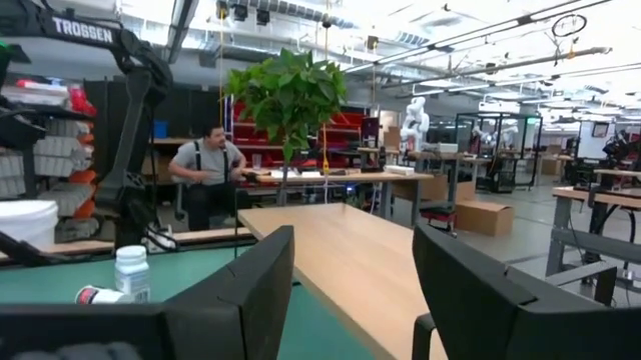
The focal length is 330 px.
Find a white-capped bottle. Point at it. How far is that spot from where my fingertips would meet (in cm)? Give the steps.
Where the fingertips would meet: pixel (353, 236), depth ~ 10.9 cm
White-capped bottle: pixel (132, 266), depth ~ 47.4 cm
Ahead = object depth - fingertip depth = 47.4 - 10.9 = 36.5 cm
Right of the fingertips ~ -28.9 cm
Down from the fingertips ~ 10.7 cm
Straight-line distance = sqrt(ahead**2 + right**2 + down**2) = sqrt(36.5**2 + (-28.9)**2 + 10.7**2) = 47.8 cm
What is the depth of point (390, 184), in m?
3.431
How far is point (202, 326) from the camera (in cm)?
4.4
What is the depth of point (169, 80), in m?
0.676
